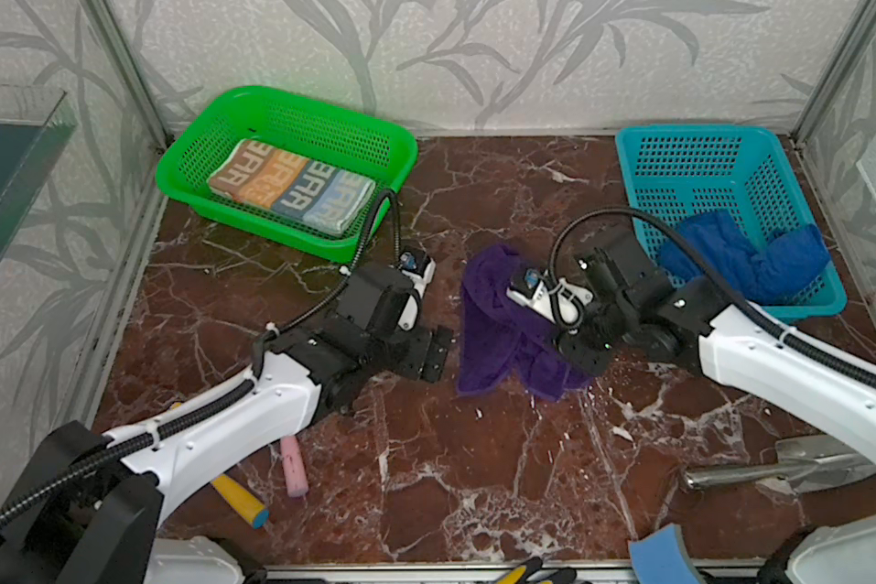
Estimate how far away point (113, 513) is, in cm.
42.0
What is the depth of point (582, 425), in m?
0.90
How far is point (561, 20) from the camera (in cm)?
110.7
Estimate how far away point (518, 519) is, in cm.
82.5
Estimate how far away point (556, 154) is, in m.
1.22
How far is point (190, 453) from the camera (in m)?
0.48
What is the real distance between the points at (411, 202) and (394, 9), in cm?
31.8
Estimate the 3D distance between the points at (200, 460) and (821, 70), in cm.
115.4
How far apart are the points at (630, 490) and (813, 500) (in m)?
0.23
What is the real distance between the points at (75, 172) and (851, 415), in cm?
103.5
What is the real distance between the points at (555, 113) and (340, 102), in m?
0.40
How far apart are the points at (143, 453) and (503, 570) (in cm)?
50.0
